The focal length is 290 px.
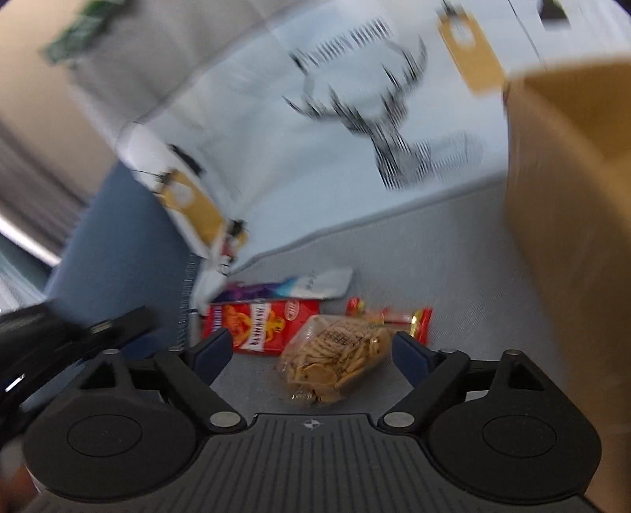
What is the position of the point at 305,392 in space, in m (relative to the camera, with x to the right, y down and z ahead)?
(-0.006, 0.091, 0.197)

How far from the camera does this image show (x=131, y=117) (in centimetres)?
31.2

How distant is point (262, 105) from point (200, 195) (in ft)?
0.480

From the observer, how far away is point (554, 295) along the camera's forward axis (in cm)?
13.7

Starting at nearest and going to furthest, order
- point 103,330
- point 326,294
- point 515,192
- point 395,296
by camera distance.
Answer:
point 103,330 → point 515,192 → point 395,296 → point 326,294

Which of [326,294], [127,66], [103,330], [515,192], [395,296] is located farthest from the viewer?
[127,66]

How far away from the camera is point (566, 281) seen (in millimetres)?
117

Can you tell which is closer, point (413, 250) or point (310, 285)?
point (413, 250)

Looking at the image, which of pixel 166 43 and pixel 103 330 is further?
pixel 166 43

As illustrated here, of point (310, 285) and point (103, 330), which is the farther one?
point (310, 285)

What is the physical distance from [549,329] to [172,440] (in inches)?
8.78

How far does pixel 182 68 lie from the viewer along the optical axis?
12.19 inches

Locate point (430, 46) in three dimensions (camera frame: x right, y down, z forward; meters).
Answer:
(0.146, -0.272, 0.270)

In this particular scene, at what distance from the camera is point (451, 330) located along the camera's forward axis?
0.199m

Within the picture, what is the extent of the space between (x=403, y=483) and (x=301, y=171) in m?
0.367

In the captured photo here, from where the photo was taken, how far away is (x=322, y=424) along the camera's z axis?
57 mm

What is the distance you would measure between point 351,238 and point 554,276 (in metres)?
0.194

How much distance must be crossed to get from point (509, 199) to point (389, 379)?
0.164 metres

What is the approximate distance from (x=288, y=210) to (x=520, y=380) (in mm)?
328

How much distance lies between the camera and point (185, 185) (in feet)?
1.119

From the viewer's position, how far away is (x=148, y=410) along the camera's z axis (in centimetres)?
5.4

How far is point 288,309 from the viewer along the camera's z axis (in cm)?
26.6

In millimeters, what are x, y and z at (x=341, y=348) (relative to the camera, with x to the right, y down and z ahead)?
(19, 57, 195)
